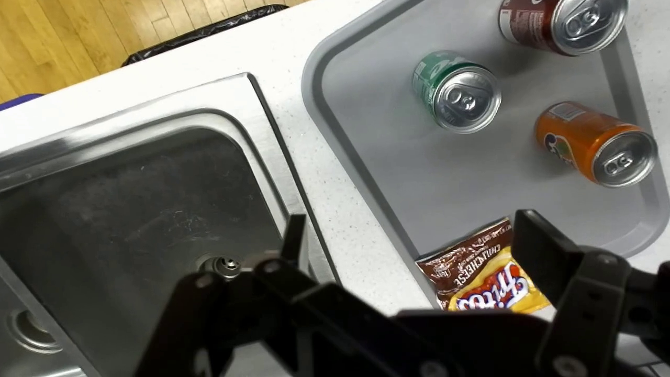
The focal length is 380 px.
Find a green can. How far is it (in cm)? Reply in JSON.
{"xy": [457, 87], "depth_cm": 30.0}
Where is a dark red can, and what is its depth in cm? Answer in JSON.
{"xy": [571, 28], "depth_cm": 28.3}
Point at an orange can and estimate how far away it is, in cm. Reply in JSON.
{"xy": [601, 144], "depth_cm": 32.4}
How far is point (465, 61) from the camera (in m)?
0.308
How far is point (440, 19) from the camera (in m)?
0.375
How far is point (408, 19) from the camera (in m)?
0.375
